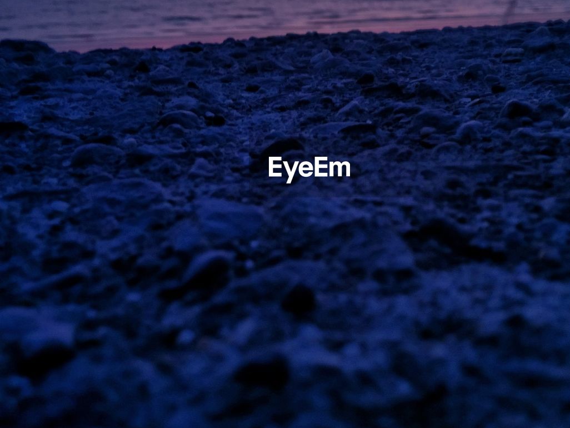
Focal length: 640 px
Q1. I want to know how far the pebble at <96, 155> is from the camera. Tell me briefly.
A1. The camera depth at the pebble at <96, 155> is 486 mm.

